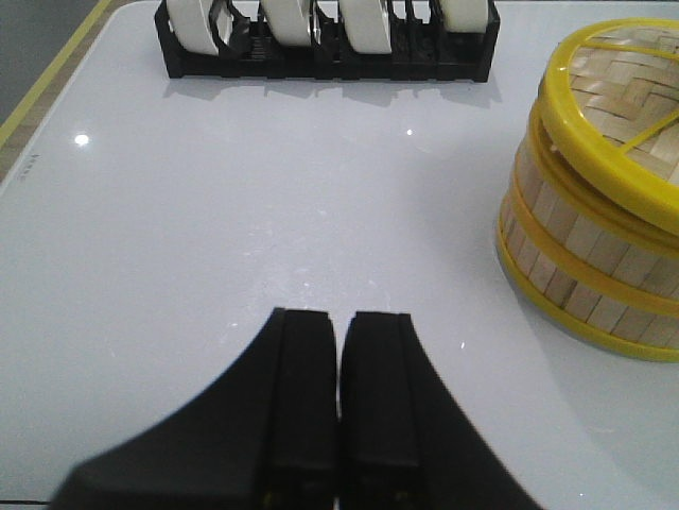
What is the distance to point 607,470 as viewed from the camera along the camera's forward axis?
0.34 metres

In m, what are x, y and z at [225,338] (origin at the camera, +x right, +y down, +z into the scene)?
(-0.090, 0.083, 0.407)

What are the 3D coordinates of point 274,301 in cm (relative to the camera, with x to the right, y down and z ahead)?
(-5.5, 5.8, 43.0)

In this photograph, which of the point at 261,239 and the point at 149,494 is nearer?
the point at 149,494

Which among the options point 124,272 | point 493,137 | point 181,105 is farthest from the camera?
point 181,105

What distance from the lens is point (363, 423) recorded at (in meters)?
0.08

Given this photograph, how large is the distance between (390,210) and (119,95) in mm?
373

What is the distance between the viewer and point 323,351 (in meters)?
0.10

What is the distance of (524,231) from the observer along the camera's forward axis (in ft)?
1.34

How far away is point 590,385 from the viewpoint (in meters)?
0.38

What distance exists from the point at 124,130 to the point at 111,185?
3.67 inches

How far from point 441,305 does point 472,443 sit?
355 millimetres

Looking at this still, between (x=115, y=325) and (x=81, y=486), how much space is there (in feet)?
1.26

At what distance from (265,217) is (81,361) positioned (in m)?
0.20

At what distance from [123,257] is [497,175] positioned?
36.9 cm

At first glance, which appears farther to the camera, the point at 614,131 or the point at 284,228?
the point at 284,228

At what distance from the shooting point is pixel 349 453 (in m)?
0.08

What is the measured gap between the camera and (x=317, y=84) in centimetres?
65.1

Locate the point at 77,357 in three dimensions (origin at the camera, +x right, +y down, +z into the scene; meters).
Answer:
(-0.198, 0.095, 0.396)

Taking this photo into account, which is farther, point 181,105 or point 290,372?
point 181,105

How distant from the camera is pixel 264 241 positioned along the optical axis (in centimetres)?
47.5

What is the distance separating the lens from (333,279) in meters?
0.45

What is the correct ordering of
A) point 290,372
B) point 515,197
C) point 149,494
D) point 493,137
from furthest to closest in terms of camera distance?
point 493,137 → point 515,197 → point 290,372 → point 149,494
